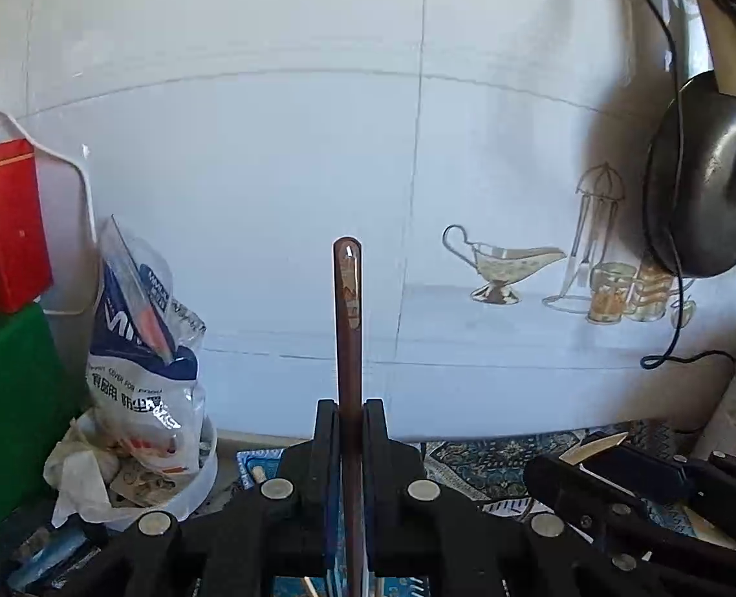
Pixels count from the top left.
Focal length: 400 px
Operator: Would you say the surface at (180,6) is behind the surface at (229,481), depth-wise, from the camera's view?
Robot: no
Operator: In this image, which is closer: the surface at (674,403) or the surface at (612,238)?
Robot: the surface at (612,238)
Operator: how far away is the surface at (342,110) from the camera in this shot
Answer in centimeters.
Robot: 31.7 cm
Operator: quick q: the surface at (271,313) under 60 cm from the cam?
Robot: yes
